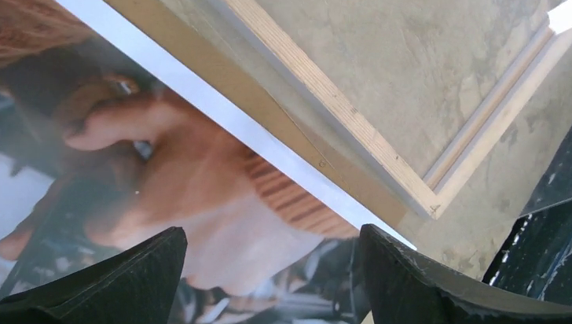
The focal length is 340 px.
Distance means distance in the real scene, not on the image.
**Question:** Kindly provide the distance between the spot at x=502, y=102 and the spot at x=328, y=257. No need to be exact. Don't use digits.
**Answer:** nineteen centimetres

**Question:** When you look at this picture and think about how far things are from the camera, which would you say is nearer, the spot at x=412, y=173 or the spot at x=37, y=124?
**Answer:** the spot at x=37, y=124

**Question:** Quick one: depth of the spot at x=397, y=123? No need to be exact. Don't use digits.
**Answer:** twenty-six centimetres

